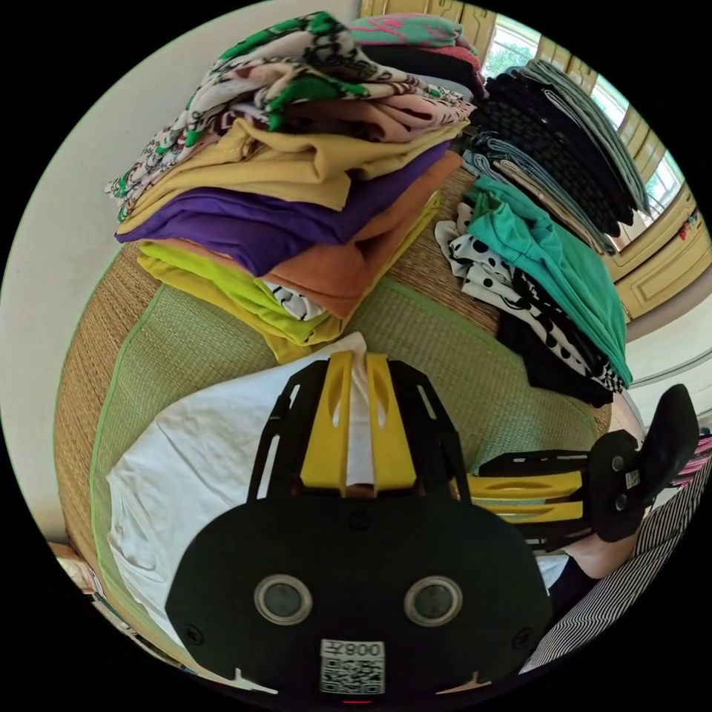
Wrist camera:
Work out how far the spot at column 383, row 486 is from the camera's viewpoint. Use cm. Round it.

6 centimeters.

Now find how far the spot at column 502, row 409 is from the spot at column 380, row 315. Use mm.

174 millimeters.

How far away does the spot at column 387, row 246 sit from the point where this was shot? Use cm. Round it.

15 centimeters.

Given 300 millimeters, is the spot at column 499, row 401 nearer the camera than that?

Yes.

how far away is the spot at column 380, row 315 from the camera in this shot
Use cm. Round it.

22 centimeters.

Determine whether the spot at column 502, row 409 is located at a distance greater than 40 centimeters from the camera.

No.

